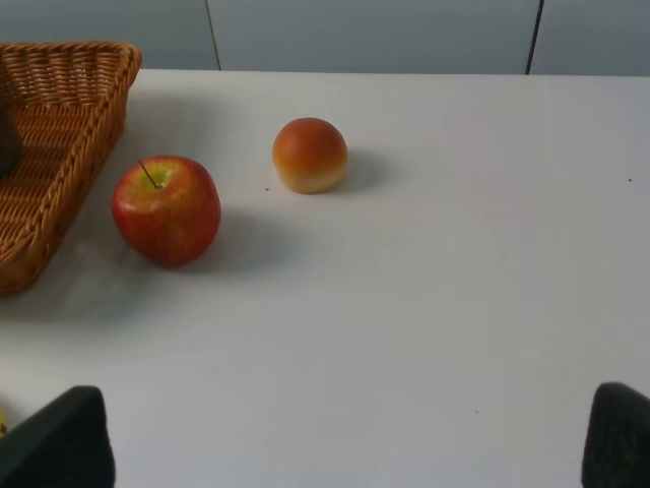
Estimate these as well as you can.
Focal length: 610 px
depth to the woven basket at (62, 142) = 58.7 cm.
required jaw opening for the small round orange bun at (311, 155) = 6.6 cm.
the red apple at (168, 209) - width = 8.3 cm.
